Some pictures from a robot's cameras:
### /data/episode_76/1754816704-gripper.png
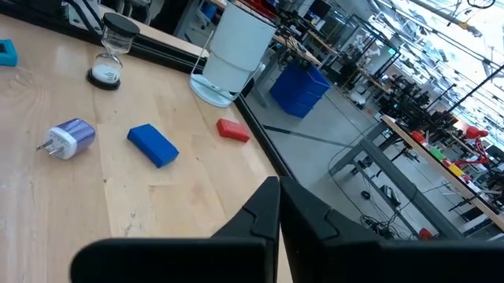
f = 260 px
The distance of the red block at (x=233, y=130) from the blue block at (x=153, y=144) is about 7.0in.
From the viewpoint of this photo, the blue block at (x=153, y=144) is 13.2in away.
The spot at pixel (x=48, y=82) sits 13.0in from the camera.
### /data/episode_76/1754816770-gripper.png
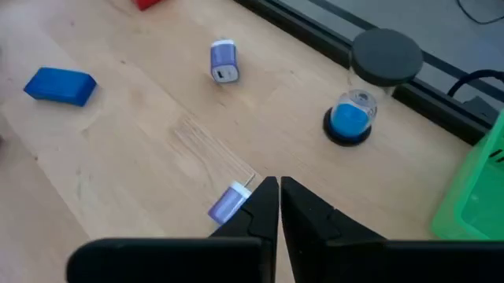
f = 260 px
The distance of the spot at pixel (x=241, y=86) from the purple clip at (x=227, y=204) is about 5.5in.
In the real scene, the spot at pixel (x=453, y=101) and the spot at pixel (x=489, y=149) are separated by 3.2in, point to point.
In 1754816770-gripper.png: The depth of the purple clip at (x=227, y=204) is 7.8in.
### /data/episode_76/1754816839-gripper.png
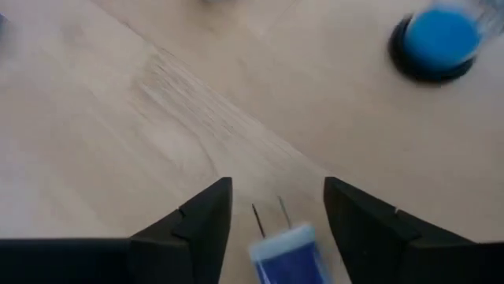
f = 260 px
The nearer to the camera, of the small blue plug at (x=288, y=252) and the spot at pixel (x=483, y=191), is the small blue plug at (x=288, y=252).
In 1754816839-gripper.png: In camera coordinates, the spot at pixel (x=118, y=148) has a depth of 5.9in.
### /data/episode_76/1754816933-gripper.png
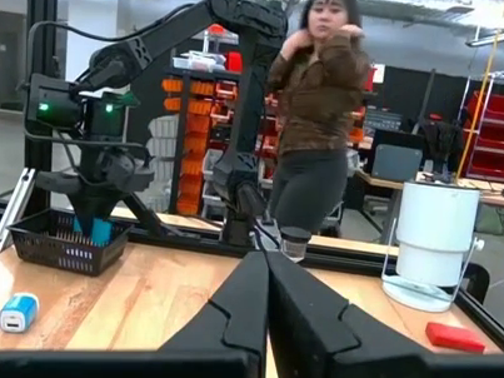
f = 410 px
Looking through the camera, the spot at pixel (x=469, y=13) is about 178.5in away.
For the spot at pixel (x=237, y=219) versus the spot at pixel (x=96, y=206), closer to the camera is the spot at pixel (x=96, y=206).
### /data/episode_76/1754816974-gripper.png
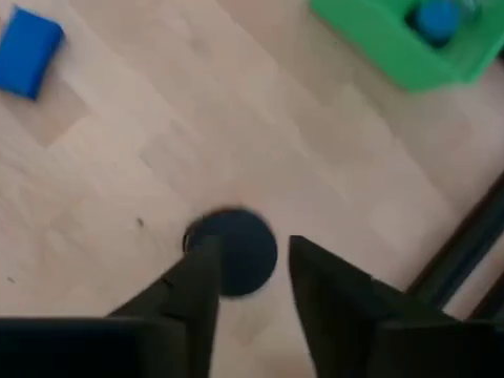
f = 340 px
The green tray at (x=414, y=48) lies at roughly 10.2in from the camera.
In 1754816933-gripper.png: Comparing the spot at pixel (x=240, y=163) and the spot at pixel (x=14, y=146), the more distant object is the spot at pixel (x=14, y=146).
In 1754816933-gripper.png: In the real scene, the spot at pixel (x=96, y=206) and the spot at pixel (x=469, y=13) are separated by 200.2in, point to point.
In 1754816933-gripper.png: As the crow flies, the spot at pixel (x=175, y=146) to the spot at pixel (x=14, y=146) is 81.2in.
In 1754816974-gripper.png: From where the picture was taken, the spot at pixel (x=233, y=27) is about 11.5in away.
